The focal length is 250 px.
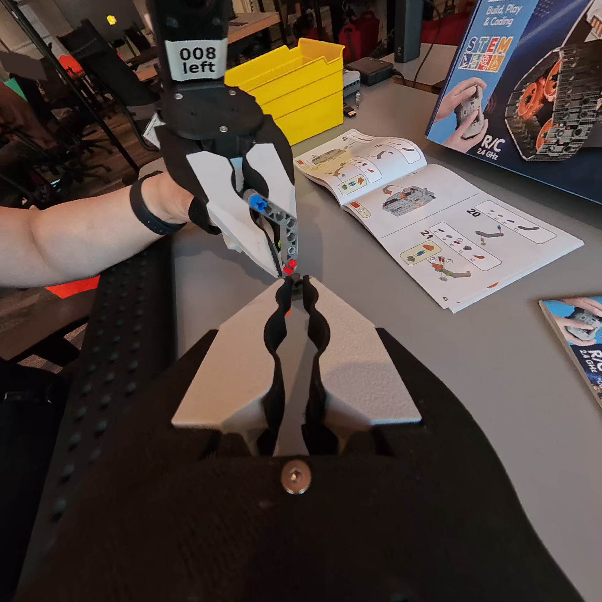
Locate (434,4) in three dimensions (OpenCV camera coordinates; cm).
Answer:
(131.6, -292.2, 249.2)

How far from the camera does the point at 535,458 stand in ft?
0.46

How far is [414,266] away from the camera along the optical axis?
0.23m

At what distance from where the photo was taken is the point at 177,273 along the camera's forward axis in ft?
1.06

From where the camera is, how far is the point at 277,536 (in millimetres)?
43

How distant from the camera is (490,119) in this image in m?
0.25

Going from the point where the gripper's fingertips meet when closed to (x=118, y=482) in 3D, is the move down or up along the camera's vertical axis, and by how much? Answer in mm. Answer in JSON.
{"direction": "down", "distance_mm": 51}

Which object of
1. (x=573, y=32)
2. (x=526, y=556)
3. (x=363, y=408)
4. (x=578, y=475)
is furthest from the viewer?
(x=573, y=32)

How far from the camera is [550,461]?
0.449 feet

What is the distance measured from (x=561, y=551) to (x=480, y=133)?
332 mm

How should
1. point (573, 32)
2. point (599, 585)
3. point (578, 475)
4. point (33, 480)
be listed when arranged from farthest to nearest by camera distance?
point (33, 480) → point (573, 32) → point (578, 475) → point (599, 585)

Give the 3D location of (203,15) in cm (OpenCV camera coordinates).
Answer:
(-5.7, -16.7, 14.8)

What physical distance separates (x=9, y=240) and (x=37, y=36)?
269.0 cm

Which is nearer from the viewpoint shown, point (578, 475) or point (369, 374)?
point (369, 374)

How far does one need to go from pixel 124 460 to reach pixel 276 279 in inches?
8.87

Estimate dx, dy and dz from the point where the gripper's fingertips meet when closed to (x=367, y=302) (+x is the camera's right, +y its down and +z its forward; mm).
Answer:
(61, 14, 73)

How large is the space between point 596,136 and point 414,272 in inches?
6.33

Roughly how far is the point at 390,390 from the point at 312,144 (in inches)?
18.96

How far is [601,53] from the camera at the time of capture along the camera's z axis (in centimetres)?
18.2

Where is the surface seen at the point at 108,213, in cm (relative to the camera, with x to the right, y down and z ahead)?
(-22.8, -10.3, 29.9)

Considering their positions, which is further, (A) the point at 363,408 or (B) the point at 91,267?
(B) the point at 91,267

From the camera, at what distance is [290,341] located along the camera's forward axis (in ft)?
0.73

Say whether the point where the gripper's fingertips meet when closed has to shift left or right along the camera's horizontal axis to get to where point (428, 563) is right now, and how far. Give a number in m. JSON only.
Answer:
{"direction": "right", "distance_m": 0.022}

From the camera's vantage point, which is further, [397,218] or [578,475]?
[397,218]

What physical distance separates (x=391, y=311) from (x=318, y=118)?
40.3 centimetres

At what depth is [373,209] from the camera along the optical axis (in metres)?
0.28

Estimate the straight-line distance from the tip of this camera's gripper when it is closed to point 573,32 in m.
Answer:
0.28
